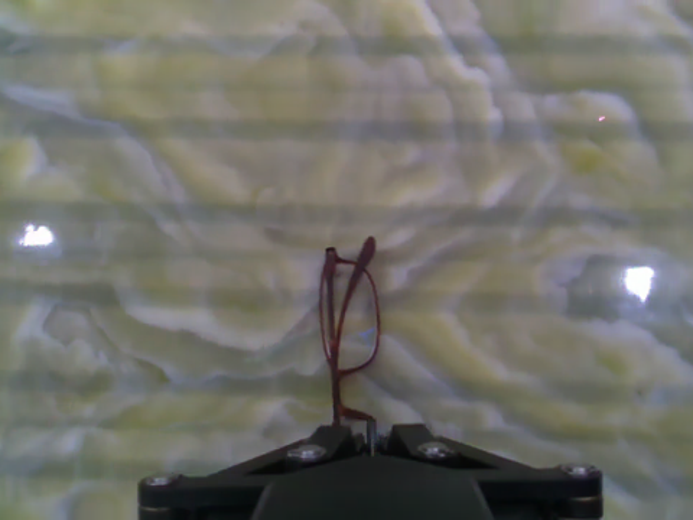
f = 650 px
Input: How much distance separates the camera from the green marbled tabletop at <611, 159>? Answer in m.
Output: Estimated at 0.294 metres.
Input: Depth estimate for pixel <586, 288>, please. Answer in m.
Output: Maybe 0.293 metres.
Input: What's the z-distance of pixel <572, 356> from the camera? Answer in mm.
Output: That's 293 millimetres.
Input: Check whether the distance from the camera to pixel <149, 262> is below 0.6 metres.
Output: Yes.
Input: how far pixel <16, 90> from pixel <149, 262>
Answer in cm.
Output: It comes to 10.4 centimetres.
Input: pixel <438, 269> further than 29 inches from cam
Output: No.
